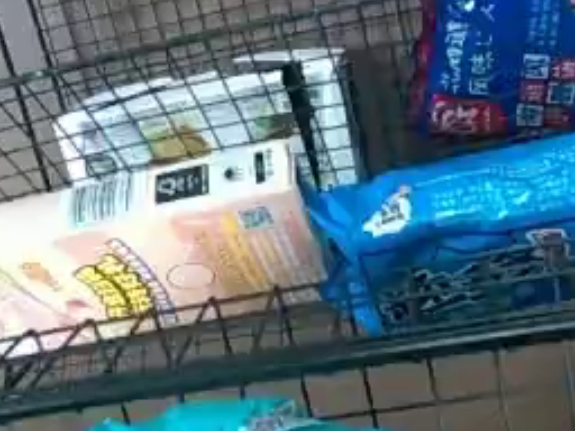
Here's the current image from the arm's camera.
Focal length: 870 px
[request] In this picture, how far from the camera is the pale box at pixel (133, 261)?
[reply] roughly 0.338 m
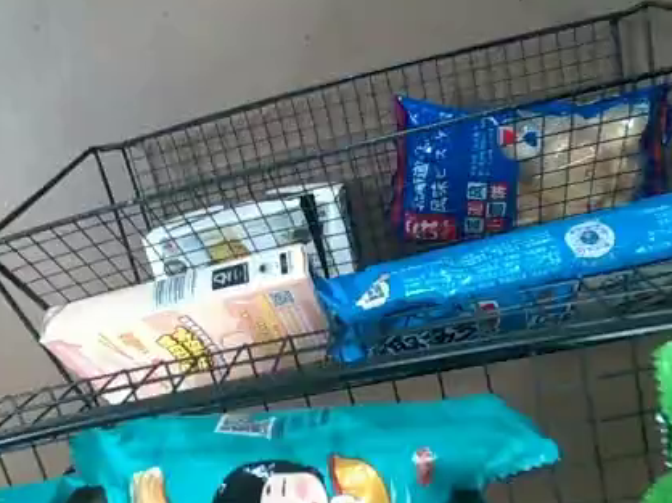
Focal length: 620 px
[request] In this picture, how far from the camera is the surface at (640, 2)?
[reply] roughly 0.471 m
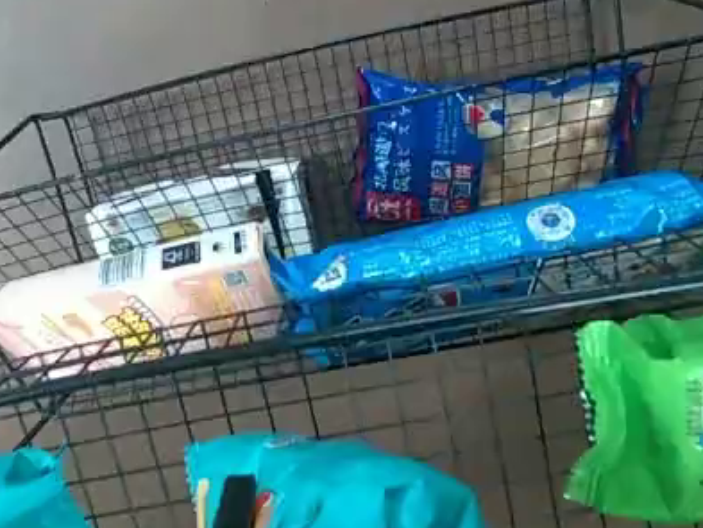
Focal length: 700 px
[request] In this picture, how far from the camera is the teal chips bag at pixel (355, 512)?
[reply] roughly 0.120 m
